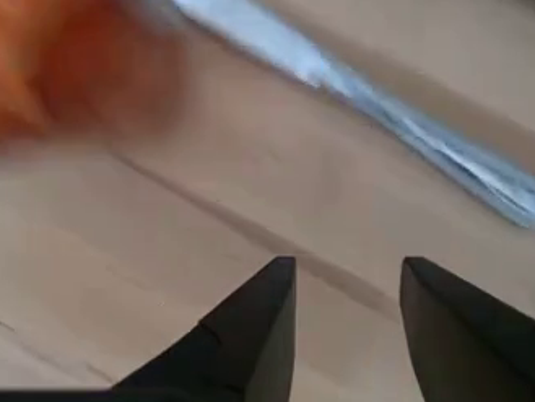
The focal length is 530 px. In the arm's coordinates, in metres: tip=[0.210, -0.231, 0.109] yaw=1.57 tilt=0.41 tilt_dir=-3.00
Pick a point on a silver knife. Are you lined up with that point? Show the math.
Silver knife: pixel (334, 83)
Where the gripper would land: (338, 245)
Gap right in the picture ≈ -0.002 m
Gap up in the picture ≈ 0.069 m
Picture right, in the arm's axes = (cos(yaw), sin(yaw)) = (cos(1.57), sin(1.57)) = (0.001, 1.000)
Picture up, in the arm's axes = (-sin(yaw), cos(yaw)) = (-1.000, 0.001)
Move = gap right * picture right + gap up * picture up = -0.002 * (0.001, 1.000) + 0.069 * (-1.000, 0.001) = (-0.069, -0.002) m
Goal = tip + move = (0.210, -0.231) + (-0.069, -0.002) = (0.141, -0.233) m
Length of the move = sqrt((-0.069)^2 + (-0.002)^2) = 0.069 m
Lined up (within 0.02 m)? 0.069 >= 0.02, so no
